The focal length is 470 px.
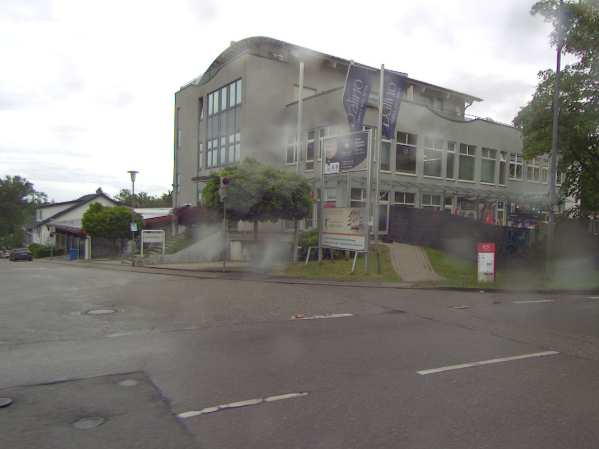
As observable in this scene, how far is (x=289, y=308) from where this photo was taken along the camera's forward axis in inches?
345

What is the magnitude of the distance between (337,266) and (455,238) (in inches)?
285

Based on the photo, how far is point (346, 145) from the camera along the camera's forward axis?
17522 mm

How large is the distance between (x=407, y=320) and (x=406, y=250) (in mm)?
13202

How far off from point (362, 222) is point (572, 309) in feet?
26.2

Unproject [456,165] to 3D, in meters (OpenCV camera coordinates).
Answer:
(10.81, -3.91, 32.49)

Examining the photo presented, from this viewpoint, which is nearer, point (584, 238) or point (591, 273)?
point (591, 273)

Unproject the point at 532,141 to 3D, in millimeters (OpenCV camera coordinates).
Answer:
(7329, -2496, 14775)

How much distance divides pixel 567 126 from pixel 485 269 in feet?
17.7

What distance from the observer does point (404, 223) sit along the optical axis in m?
24.2

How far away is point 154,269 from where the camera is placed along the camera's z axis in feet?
61.2

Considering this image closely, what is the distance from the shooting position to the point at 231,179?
17.4m

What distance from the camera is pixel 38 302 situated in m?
8.92

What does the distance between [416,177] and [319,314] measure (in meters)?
23.6

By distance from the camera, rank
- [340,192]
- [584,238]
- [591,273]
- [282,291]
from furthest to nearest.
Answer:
[340,192], [584,238], [591,273], [282,291]

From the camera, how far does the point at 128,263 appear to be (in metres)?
23.5

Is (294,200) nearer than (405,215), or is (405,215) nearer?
(294,200)

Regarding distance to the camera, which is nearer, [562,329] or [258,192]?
[562,329]

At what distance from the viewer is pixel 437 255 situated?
20014mm

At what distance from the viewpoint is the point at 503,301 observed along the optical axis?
33.8 ft

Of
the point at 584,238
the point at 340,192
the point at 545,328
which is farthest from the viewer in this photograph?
the point at 340,192

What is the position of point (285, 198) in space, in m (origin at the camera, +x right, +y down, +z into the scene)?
(-0.53, -0.94, 17.80)

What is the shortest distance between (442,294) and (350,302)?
284 centimetres
